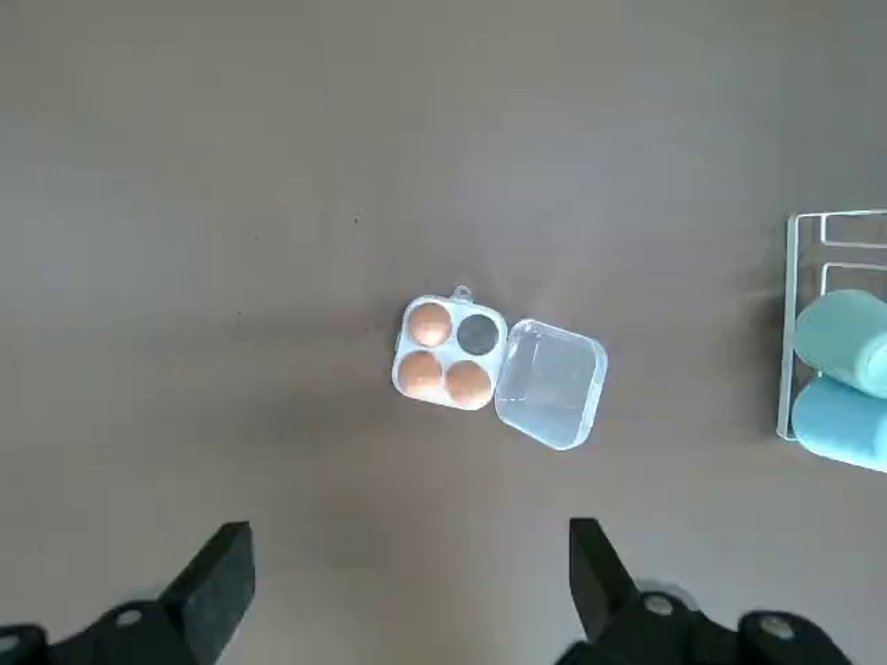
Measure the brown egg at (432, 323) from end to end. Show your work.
Real span ≈ 4.1 cm
Opposite edges: (410, 334), (449, 315)
Span in the image = √((449 − 410)² + (334 − 315)²) = 43 px
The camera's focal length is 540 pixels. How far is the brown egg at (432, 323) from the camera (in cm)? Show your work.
Distance = focal length × real span / span in the image = 540 × 4.1 / 43 = 51.5 cm
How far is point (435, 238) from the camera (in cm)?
53.9
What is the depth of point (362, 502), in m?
0.581
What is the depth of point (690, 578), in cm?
58.1
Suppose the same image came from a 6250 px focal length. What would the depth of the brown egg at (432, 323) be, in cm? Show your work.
Distance = focal length × real span / span in the image = 6250 × 4.1 / 43 = 595.9 cm
